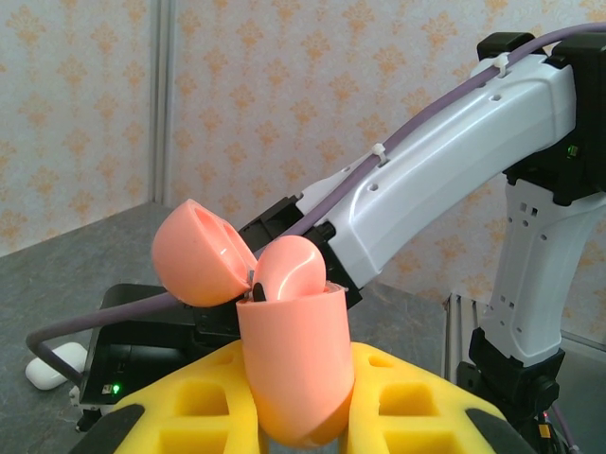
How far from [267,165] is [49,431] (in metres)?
0.593

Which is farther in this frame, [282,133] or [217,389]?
[282,133]

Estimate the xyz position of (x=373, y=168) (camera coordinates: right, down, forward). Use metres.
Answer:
(0.047, -0.037, 0.232)

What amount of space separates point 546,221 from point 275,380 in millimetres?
315

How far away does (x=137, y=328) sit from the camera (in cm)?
20.1

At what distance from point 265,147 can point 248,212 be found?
0.161 m

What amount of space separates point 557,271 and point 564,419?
32.9 cm

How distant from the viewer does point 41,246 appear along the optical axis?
649mm

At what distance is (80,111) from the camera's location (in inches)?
27.06

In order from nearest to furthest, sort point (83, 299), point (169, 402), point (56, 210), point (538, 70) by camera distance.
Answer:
point (169, 402)
point (538, 70)
point (83, 299)
point (56, 210)

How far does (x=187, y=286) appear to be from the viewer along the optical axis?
76 millimetres

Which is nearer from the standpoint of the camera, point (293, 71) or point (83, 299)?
point (83, 299)

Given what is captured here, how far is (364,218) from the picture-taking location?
0.215m

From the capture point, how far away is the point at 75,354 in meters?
0.429

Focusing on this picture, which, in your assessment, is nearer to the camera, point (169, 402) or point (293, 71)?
point (169, 402)

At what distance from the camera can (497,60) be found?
0.806 feet

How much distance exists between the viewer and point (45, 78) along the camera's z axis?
612mm

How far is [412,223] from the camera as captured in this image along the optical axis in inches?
9.17

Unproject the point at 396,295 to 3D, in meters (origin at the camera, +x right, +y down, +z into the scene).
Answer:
(0.188, 0.130, 0.714)

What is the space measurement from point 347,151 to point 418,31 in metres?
0.239

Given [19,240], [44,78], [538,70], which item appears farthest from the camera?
[19,240]

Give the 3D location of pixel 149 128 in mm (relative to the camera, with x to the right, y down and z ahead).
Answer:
(-346, -231, 859)

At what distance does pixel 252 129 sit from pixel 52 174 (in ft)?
1.281
